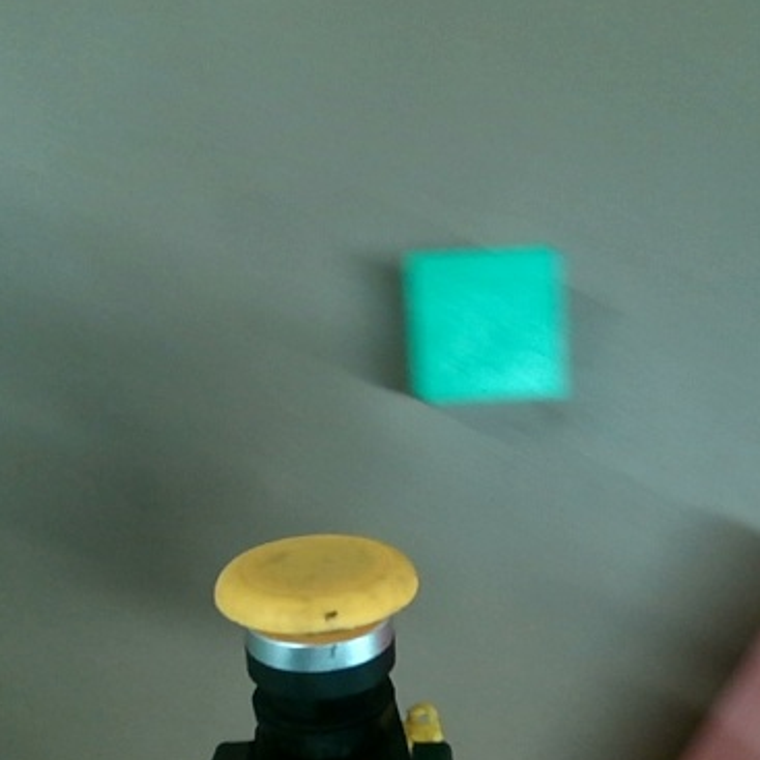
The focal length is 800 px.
Looking at the green foam cube @ (489, 334), how wide is it?
Around 2.1 inches, I'd say.

i need the depth for the green foam cube @ (489, 334)
Looks like 10.4 inches.

